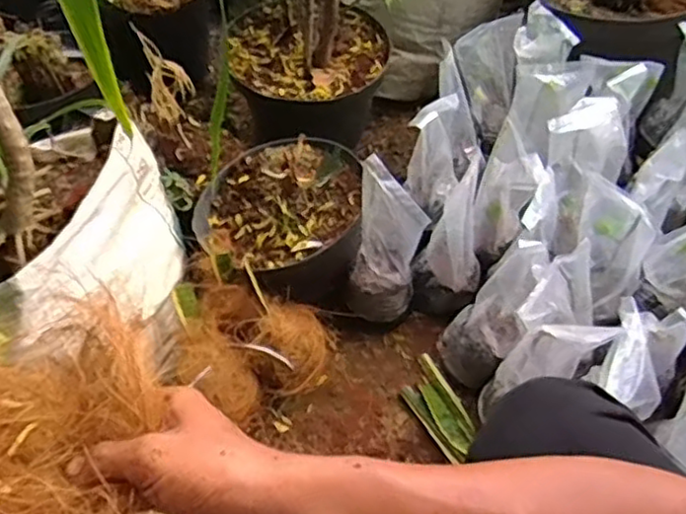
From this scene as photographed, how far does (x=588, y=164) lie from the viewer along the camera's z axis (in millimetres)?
857

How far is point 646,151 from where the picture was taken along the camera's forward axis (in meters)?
1.092

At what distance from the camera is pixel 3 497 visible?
36.1 centimetres

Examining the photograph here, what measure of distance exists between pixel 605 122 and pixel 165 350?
64.0 centimetres

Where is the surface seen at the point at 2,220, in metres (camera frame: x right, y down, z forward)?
(-0.370, -0.040, 0.770)

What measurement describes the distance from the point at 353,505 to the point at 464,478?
0.059 meters

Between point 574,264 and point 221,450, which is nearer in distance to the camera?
point 221,450

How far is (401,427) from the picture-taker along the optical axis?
34.43 inches

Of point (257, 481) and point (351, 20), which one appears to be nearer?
point (257, 481)

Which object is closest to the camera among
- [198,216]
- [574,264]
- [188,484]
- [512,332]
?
[188,484]

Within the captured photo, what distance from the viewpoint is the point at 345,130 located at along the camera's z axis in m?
1.255

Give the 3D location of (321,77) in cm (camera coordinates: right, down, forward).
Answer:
(-3.3, -28.8, 109.4)

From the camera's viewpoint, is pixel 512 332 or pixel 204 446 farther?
pixel 512 332

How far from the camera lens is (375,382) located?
0.908m

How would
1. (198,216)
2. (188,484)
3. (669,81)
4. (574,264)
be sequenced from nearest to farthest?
(188,484)
(574,264)
(198,216)
(669,81)

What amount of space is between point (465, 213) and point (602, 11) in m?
0.531

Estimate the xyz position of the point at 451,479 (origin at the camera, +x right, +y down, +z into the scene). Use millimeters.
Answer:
(57, 117, 358)

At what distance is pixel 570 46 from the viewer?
3.303 ft

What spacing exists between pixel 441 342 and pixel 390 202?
21.1 centimetres

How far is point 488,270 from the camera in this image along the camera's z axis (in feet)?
3.113

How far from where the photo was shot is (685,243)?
764mm

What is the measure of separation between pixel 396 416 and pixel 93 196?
0.455 metres

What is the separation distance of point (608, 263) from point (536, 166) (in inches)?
6.11
